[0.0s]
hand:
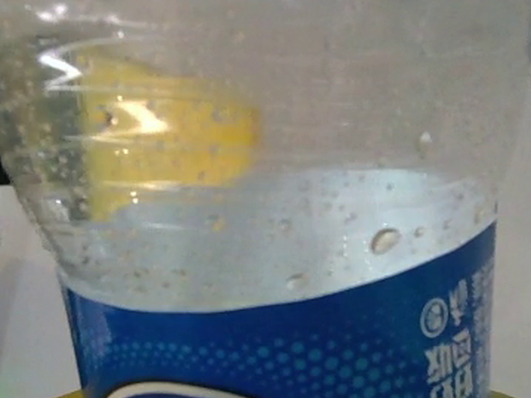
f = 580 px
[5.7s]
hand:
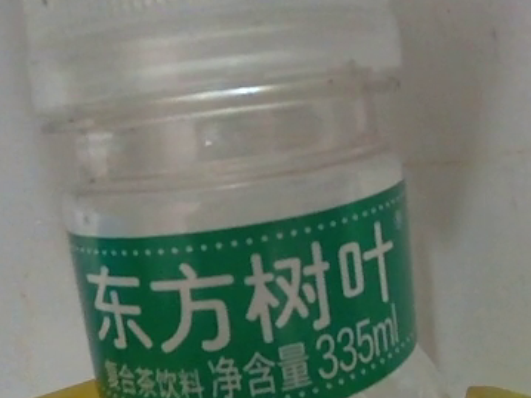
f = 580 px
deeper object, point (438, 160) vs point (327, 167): point (438, 160)
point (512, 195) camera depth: 9.2 centimetres
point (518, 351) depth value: 9.6 centimetres
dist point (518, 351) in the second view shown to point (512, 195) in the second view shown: 2.7 centimetres
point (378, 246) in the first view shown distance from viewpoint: 4.6 centimetres
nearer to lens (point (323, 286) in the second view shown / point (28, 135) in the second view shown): point (323, 286) in the second view shown
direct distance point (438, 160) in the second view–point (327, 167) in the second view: 3.3 centimetres
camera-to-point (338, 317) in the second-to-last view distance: 4.6 centimetres
